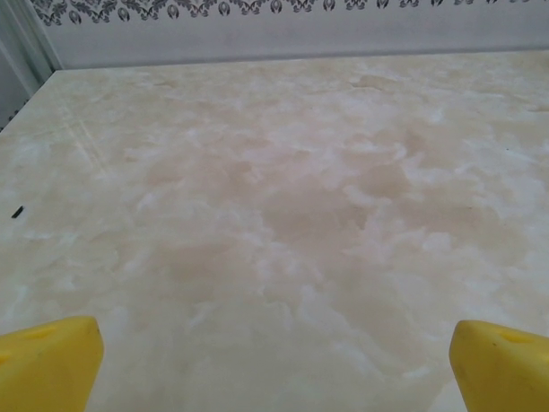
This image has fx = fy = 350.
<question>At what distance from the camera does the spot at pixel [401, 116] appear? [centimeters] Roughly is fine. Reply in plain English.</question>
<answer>The spot at pixel [401, 116] appears at a camera distance of 32 cm.</answer>
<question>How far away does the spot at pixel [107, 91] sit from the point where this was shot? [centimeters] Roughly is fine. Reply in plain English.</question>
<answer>The spot at pixel [107, 91] has a depth from the camera of 38 cm.</answer>
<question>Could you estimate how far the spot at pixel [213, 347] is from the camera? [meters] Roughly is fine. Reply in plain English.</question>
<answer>Measured from the camera, the spot at pixel [213, 347] is 0.19 m away.</answer>
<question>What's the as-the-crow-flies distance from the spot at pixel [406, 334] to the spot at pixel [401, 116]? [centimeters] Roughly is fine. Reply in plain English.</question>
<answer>Measured in 3D, the distance from the spot at pixel [406, 334] to the spot at pixel [401, 116] is 20 cm.</answer>
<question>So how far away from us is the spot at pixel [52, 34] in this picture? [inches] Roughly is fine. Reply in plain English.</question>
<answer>The z-distance from the camera to the spot at pixel [52, 34] is 17 in.</answer>
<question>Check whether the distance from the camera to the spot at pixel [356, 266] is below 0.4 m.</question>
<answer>yes</answer>
